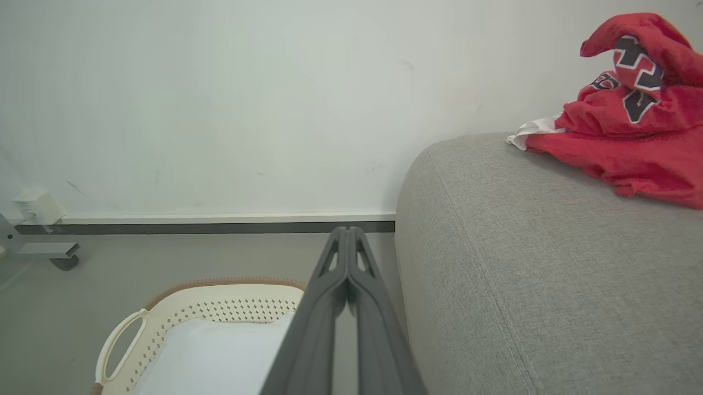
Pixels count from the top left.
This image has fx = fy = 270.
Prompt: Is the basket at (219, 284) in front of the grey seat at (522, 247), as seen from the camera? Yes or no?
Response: no

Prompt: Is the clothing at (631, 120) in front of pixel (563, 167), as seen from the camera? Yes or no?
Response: yes

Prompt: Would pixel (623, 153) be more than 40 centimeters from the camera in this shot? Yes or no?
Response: no

